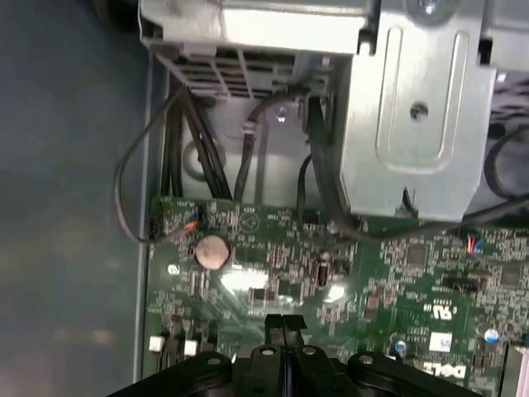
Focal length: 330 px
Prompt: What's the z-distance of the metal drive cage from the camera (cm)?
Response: 11.0

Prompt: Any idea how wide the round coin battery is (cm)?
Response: 2.2

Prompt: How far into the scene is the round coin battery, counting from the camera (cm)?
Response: 19.5

